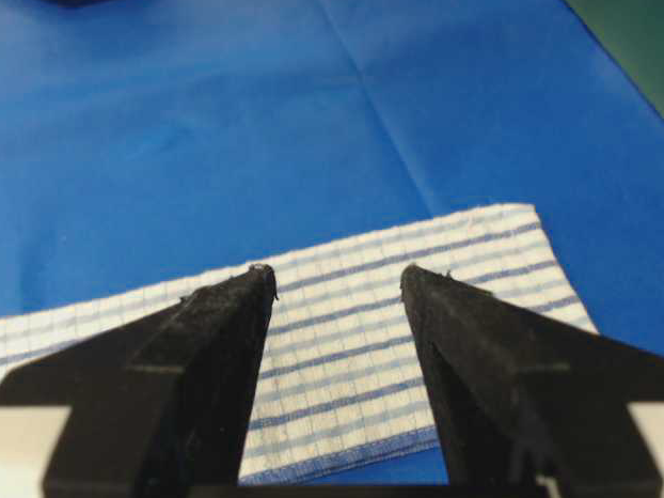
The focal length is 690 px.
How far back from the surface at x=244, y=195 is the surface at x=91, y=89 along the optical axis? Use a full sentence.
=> From the camera, the surface at x=91, y=89 is more distant than the surface at x=244, y=195 by 7.9 centimetres.
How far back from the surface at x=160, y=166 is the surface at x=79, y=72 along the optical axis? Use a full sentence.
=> From the camera, the surface at x=79, y=72 is more distant than the surface at x=160, y=166 by 7.3 centimetres.
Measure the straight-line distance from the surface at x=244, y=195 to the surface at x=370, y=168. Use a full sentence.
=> A string stretched from the surface at x=244, y=195 to the surface at x=370, y=168 would measure 8.6 centimetres.
